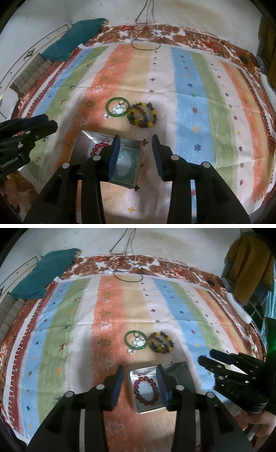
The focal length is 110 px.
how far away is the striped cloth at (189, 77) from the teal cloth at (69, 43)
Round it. Around 0.84 m
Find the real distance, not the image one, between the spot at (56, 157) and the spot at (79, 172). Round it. Around 0.27 m
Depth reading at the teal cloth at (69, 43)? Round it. Around 0.55 m
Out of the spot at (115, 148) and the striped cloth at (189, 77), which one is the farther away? The striped cloth at (189, 77)
